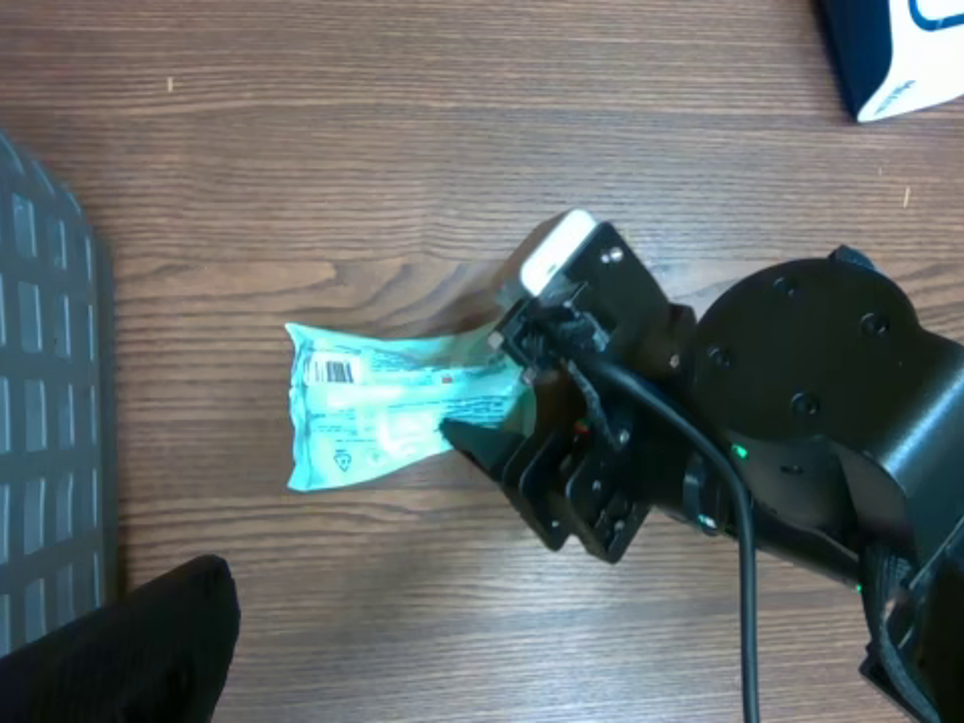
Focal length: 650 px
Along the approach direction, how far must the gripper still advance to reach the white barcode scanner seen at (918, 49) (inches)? 12.4 in.
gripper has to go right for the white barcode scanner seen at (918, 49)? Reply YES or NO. YES.
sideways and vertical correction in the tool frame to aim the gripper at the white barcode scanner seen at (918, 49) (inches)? Right 7.3 in, up 2.8 in.
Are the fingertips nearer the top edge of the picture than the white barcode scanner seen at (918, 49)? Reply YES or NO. NO.
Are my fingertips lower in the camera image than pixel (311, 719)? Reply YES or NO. NO.
